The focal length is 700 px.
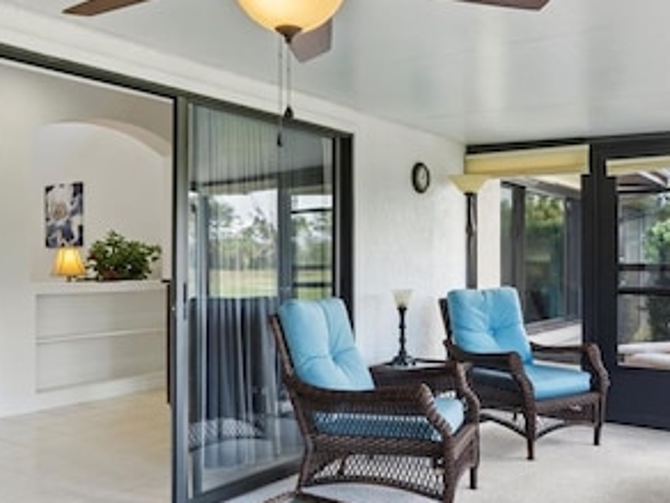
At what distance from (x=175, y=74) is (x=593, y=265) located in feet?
11.7

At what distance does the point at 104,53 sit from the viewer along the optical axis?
3.20 metres

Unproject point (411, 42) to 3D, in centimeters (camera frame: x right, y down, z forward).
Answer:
(35, -96, 316)

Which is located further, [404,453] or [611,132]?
[611,132]

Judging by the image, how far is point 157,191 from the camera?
8.05 meters

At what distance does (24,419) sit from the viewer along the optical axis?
5.33 m

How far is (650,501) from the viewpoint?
11.6ft

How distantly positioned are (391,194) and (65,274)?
3.57 m

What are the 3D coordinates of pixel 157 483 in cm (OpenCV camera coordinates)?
(-94, 122, 378)

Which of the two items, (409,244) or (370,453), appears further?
(409,244)

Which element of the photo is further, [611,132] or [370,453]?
[611,132]

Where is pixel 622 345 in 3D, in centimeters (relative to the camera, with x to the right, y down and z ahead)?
(221, 71, 533)

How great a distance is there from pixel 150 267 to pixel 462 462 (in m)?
4.38

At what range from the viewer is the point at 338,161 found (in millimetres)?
4699

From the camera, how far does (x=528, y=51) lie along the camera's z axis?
3277 mm

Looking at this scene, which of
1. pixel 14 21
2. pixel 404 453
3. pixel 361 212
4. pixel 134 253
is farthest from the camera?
pixel 134 253

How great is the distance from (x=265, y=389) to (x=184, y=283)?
877 mm

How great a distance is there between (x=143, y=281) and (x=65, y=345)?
1.02 meters

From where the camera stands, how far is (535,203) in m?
7.45

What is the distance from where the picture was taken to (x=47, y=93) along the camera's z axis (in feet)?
18.7

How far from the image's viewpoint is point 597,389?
15.2 feet

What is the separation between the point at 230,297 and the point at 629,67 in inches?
94.3

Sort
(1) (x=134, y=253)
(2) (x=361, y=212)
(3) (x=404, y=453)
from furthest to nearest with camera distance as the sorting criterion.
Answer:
1. (1) (x=134, y=253)
2. (2) (x=361, y=212)
3. (3) (x=404, y=453)
